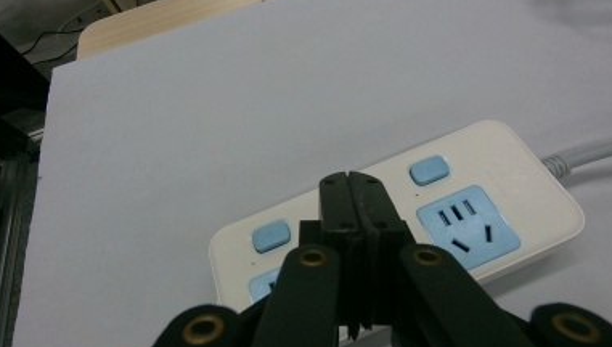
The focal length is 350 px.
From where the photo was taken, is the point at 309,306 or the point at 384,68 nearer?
the point at 309,306

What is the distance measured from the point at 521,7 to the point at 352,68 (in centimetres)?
14.0

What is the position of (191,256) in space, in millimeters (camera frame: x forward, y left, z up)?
(203, 66, -48)

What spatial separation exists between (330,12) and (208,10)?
0.14m

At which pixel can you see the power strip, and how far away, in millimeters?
(495, 183), 161 millimeters

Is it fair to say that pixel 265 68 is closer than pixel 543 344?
No

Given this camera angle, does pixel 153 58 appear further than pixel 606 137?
Yes

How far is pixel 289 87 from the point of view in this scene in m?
0.26

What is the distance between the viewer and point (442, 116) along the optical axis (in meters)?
0.22

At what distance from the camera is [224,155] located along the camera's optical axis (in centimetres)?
23.7

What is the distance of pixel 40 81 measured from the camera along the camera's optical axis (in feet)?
3.84

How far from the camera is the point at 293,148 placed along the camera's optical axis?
230mm

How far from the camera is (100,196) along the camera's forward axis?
23.7 cm

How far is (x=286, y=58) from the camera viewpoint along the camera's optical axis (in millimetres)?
276

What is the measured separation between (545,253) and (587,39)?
18.0 cm

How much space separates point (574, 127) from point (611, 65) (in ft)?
0.20

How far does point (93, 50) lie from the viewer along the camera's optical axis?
36.4 cm

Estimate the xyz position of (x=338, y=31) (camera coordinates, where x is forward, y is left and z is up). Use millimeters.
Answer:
(282, -26, 115)
